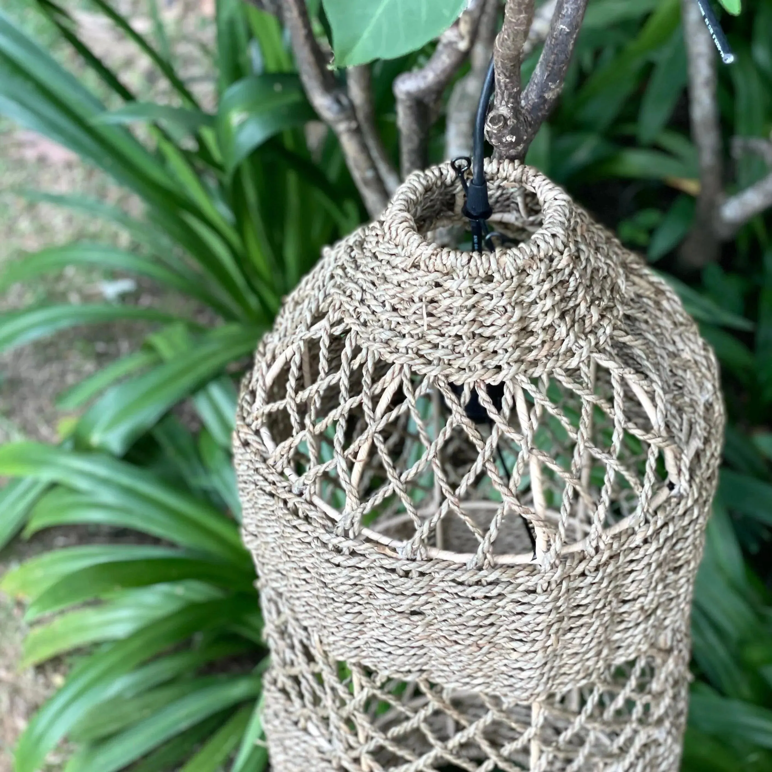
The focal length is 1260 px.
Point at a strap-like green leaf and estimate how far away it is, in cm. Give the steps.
Location: (136, 577)
Opposite edges: (30, 604), (249, 571)
Size in the image = sqrt((249 - 30)**2 + (604 - 571)**2) = 221 px
Physical size ~ 19.9 cm
Depth = focal length * physical size / size in the image = 1260 * 19.9 / 221 = 113.5 cm
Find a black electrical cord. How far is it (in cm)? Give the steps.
Location: (479, 180)
Opposite edges: (476, 251), (491, 58)
Size in the image = sqrt((491 - 476)**2 + (251 - 58)**2) = 194 px
Physical size ~ 12.1 cm
Depth = focal length * physical size / size in the image = 1260 * 12.1 / 194 = 78.6 cm
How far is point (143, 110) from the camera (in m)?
1.18
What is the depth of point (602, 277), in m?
0.78
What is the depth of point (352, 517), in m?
0.78
